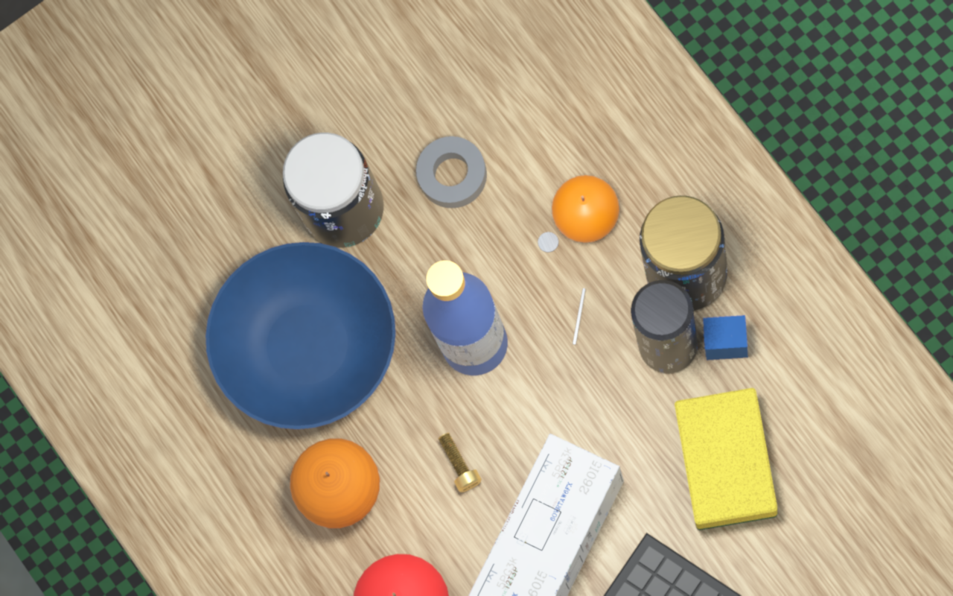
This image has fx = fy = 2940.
**How far away from the viewer does the can at (665, 326) sit, in m?**
2.49

**Next, the distance between the can at (665, 326) and the jar at (685, 248). Answer in m.**
0.07

**Please tell me the depth of the bowl at (300, 335) as seen from the camera. Answer in m.**
2.66

